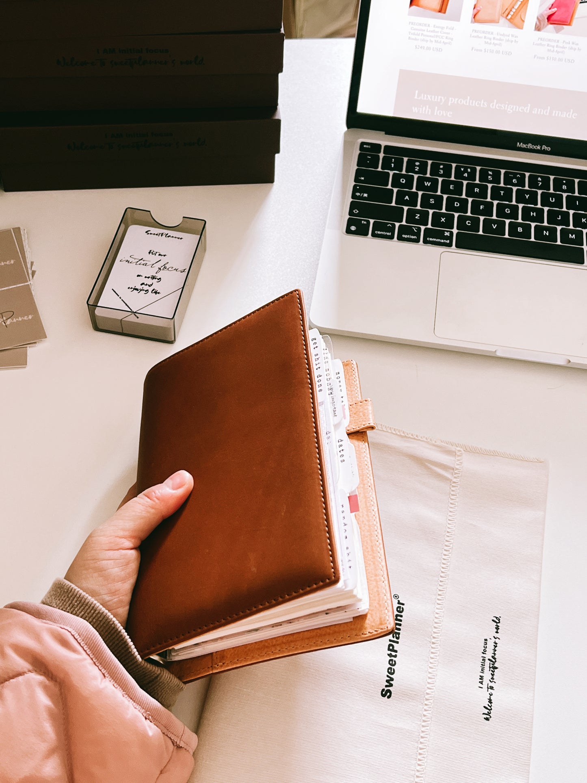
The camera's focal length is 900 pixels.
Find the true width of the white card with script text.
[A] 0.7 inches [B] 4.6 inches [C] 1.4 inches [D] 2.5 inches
D
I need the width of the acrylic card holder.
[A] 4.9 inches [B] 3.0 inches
B
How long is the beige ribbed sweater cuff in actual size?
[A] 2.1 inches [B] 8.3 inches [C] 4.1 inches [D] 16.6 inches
C
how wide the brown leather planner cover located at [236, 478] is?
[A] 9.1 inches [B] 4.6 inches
B
